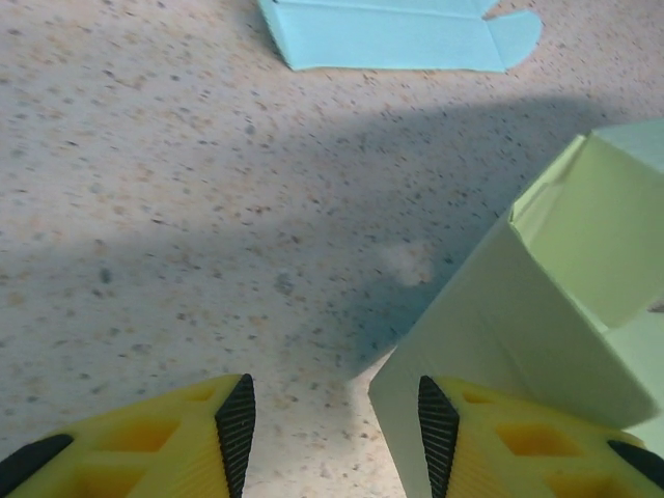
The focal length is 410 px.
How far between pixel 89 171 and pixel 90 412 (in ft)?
0.279

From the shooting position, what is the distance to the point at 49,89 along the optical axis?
0.155 m

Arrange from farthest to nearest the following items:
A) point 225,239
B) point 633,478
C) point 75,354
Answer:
1. point 225,239
2. point 75,354
3. point 633,478

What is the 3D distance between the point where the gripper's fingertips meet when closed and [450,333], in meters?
0.032

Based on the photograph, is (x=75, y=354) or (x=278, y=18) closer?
(x=75, y=354)

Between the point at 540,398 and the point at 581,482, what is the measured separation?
23mm

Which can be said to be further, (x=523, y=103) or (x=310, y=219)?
(x=523, y=103)

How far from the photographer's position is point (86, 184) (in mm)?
148

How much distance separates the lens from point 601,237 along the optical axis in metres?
0.107

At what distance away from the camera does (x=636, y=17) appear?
35.5 centimetres

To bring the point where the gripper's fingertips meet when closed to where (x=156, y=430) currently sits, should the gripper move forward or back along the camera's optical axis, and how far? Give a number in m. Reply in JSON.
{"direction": "back", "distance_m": 0.023}

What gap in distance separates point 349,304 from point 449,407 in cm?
9.6

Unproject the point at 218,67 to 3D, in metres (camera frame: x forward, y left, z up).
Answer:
(0.185, 0.052, 0.083)

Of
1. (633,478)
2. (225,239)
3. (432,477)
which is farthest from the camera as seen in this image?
(225,239)

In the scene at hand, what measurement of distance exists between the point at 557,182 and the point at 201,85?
0.487 ft

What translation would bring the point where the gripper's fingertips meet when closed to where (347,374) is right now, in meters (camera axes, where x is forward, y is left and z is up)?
(0.065, -0.005, -0.015)

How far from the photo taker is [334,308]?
16.5 cm

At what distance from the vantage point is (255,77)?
190mm

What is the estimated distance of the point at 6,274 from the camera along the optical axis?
0.130 m

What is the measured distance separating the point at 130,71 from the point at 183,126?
33 mm

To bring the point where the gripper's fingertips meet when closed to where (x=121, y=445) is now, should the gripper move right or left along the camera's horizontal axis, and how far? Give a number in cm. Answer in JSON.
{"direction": "left", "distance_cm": 3.5}

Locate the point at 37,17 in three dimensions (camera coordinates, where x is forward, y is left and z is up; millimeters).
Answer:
(163, 119, 94)

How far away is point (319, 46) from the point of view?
208mm

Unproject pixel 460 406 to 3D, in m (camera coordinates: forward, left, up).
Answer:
(0.073, -0.023, -0.029)

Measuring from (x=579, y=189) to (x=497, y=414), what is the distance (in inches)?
2.68

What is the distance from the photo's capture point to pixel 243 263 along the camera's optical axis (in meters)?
0.159

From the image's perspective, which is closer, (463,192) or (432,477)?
(432,477)
